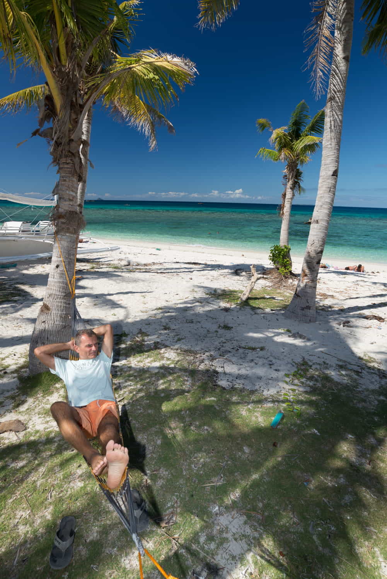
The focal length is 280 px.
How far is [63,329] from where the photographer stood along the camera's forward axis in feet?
12.4

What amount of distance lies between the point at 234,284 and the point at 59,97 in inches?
260

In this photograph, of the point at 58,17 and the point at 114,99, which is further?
the point at 114,99

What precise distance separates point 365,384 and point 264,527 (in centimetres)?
254

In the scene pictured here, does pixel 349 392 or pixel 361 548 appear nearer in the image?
pixel 361 548

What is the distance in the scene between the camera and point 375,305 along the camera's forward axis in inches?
279

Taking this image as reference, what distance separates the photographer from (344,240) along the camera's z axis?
26.8m

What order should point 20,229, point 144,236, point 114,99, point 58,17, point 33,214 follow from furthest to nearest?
point 33,214 → point 144,236 → point 20,229 → point 114,99 → point 58,17

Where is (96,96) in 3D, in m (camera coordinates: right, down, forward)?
(-1.36, -2.71, 3.89)

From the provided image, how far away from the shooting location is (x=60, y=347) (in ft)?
9.32

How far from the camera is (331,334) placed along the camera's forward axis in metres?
5.27

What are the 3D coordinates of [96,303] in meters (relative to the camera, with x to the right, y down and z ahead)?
(-2.27, 0.33, 6.50)

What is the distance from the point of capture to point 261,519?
79.9 inches

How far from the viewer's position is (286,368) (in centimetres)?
409

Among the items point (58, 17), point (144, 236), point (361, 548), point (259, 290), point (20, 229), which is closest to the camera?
point (361, 548)

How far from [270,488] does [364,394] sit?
2008 mm

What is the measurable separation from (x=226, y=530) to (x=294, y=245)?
2487 cm

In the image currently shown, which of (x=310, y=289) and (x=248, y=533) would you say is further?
(x=310, y=289)

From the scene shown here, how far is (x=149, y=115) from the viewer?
27.1 feet

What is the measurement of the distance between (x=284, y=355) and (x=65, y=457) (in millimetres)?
3290

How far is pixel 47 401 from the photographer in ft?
10.7

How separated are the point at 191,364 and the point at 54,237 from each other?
8.48 ft

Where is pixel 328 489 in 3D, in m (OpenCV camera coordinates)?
(1.10, 1.63, 2.27)
